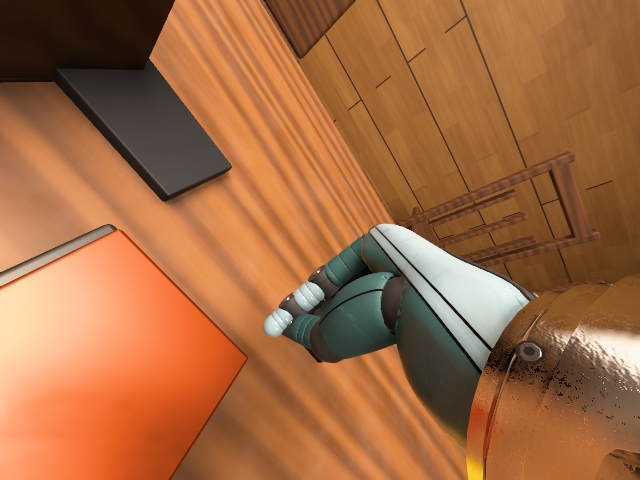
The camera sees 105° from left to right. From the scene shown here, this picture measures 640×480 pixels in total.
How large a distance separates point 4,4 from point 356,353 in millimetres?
255

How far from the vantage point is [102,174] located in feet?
0.630

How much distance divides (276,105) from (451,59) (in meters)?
1.843

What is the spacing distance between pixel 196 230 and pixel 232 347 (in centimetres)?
15.0

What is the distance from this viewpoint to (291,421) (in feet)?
0.788

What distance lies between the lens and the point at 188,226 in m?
0.230

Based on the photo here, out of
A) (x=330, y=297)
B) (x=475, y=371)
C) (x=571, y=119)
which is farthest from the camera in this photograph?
(x=571, y=119)

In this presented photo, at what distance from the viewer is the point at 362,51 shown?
1.797 meters

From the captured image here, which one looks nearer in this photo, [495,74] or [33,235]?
[33,235]

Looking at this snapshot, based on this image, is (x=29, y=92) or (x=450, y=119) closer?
(x=29, y=92)

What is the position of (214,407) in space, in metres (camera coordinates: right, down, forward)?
(-0.046, 0.073, 0.106)

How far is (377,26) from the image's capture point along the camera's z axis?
1.695m

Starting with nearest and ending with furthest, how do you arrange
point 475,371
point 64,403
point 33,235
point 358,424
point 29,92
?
point 475,371, point 64,403, point 33,235, point 29,92, point 358,424

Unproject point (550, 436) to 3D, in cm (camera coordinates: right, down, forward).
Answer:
(3.1, 2.6, 3.2)

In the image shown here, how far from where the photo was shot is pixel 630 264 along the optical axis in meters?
1.913

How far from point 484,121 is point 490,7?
0.640m

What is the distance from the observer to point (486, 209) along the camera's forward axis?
206.6 cm

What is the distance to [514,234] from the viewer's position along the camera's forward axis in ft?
6.867

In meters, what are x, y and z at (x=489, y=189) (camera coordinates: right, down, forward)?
(0.749, -0.223, 1.076)

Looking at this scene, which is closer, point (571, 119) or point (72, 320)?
point (72, 320)

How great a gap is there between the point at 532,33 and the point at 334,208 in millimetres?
1994

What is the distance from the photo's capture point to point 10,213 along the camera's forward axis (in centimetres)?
14.8

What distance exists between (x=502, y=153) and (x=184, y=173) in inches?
89.09
